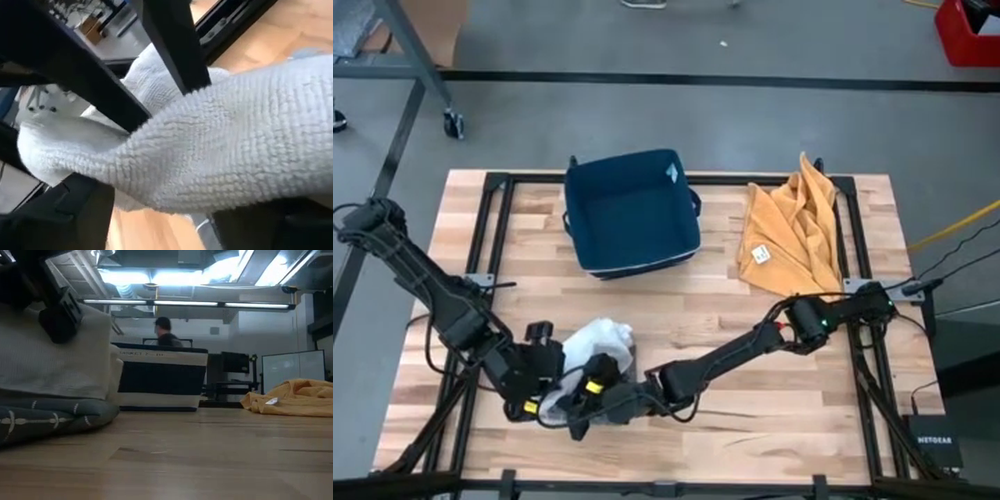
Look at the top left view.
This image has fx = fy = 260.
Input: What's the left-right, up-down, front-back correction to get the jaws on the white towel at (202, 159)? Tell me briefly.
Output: Move the gripper 0.8 cm right, 1.9 cm up and 3.1 cm back.
